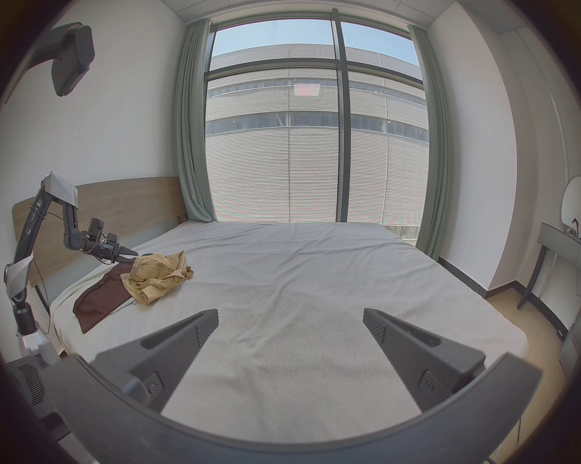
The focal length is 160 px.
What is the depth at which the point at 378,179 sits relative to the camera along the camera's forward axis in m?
1.35

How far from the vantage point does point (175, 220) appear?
4.351 feet

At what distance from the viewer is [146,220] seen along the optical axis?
3.187 ft

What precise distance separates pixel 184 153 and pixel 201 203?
0.52 meters

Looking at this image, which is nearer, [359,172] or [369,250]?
[369,250]

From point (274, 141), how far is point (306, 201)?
66.3 centimetres

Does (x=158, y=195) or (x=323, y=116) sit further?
(x=323, y=116)

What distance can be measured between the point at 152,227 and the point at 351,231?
1622mm

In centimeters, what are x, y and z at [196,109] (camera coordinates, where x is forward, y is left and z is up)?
(111.0, 89.4, 115.8)

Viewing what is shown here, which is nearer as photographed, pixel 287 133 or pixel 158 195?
pixel 158 195

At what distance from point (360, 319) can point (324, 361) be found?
16.3 centimetres

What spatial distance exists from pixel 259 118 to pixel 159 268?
1.51 m

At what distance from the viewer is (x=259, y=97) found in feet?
4.10

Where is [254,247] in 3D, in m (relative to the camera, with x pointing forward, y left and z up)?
(0.891, 0.206, -0.090)

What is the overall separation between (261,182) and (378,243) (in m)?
1.16

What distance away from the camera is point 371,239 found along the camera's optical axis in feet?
3.29

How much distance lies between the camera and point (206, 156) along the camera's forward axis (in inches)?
55.09

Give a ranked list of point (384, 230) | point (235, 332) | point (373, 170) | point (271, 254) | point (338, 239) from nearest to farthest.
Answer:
1. point (235, 332)
2. point (271, 254)
3. point (338, 239)
4. point (384, 230)
5. point (373, 170)

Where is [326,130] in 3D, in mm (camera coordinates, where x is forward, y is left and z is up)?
(1346, -350, 989)

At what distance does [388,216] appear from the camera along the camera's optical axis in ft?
4.72

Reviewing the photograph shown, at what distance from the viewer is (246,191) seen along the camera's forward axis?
4.943ft

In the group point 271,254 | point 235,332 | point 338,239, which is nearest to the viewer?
point 235,332

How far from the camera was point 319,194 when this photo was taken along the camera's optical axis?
1.52 m
